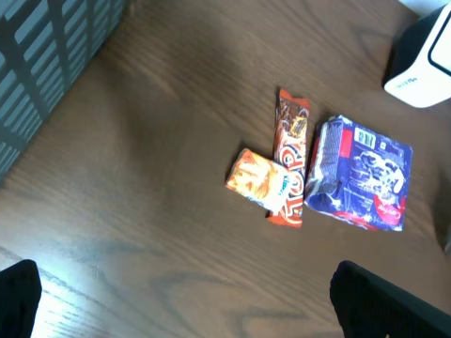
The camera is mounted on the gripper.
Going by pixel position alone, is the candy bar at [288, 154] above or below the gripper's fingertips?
Above
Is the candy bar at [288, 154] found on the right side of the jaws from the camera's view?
Yes
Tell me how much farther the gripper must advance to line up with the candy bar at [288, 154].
0.299 m
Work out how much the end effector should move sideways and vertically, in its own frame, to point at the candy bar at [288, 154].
Right: 0.137 m and down: 0.086 m
